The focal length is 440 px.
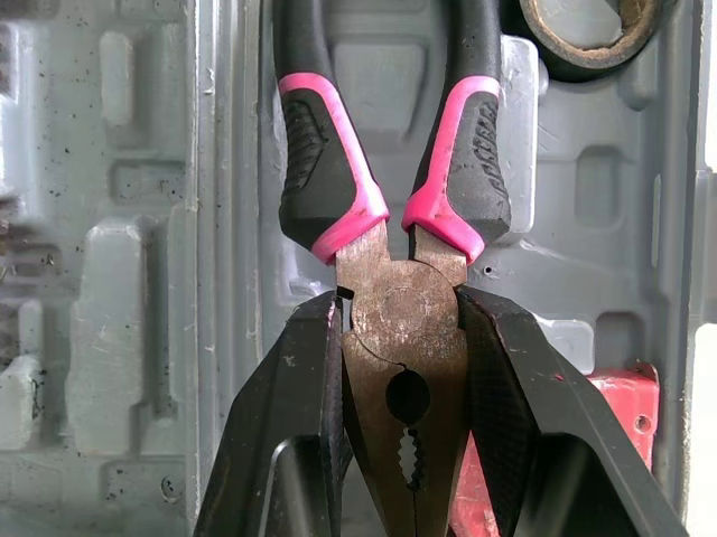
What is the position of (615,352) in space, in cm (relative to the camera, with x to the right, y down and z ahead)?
(7.5, 2.4, 12.8)

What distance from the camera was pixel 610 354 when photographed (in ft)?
0.42

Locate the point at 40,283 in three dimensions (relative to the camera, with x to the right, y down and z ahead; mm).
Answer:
(-91, 3, 124)

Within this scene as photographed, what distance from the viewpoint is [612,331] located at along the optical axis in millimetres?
128

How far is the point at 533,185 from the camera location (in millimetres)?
118

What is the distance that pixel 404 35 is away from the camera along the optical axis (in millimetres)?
125

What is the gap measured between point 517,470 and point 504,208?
5.3cm

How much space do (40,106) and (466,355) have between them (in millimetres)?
134

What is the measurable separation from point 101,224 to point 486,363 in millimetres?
103

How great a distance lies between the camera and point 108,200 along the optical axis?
0.12 metres

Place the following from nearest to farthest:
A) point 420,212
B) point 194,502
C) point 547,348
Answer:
1. point 547,348
2. point 420,212
3. point 194,502

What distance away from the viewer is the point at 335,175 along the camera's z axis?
9.2 centimetres

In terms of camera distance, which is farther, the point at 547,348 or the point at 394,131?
the point at 394,131

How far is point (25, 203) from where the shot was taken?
0.12 m

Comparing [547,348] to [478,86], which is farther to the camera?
[478,86]

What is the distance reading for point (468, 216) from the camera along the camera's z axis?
0.300ft

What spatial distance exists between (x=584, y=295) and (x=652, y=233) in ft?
0.08

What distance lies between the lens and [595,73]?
0.393ft

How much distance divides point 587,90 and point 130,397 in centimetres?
15.3

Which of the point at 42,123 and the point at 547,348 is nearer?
the point at 547,348

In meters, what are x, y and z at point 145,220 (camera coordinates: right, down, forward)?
(-0.059, -0.014, 0.121)

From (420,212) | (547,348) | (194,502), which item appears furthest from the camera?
(194,502)

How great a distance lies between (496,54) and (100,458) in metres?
0.15
